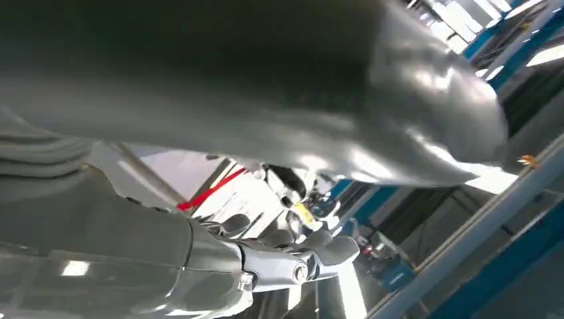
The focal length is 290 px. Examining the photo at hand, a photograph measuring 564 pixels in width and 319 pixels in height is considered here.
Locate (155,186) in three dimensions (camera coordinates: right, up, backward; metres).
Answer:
(-0.857, -0.167, -1.930)

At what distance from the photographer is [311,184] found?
2150 mm

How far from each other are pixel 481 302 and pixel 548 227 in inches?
26.51

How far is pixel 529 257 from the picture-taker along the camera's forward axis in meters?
1.928

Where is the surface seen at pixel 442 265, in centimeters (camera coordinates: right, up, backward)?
(129.2, -84.1, -230.6)

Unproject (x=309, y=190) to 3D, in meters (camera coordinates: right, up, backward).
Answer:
(0.199, -0.213, -2.131)

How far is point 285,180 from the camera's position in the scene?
2.044 metres

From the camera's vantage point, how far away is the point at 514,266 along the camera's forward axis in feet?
6.393

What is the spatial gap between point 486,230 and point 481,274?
0.421 meters

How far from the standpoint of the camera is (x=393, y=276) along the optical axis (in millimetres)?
2140

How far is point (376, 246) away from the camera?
7.192 ft

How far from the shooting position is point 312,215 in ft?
7.241

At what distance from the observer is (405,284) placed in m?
2.250

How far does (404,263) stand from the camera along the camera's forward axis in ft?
7.016
